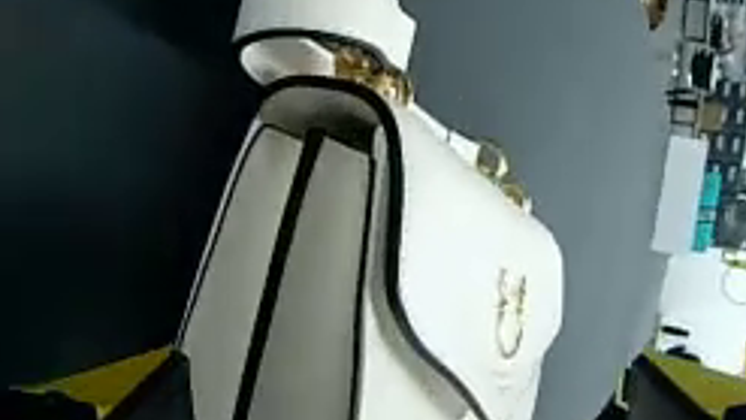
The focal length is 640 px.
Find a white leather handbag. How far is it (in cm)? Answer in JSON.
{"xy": [369, 321], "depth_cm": 14.1}
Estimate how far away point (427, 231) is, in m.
0.160
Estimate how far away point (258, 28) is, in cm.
13.3
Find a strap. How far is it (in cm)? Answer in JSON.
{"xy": [309, 4], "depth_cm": 13.1}
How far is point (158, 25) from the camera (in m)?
0.144
